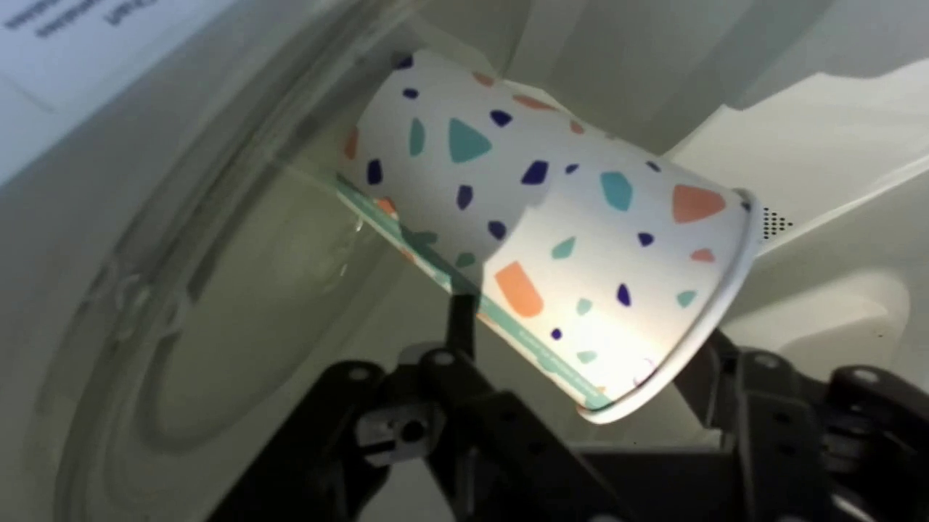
Quick question, how long is the styrofoam cup at pixel (522,196)?
11.6 centimeters

How wide does the hand have to open to take the styrofoam cup at pixel (522,196)?
6.7 centimeters

Please report the distance between the lens and the styrofoam cup at pixel (522,196).
14.3 centimeters

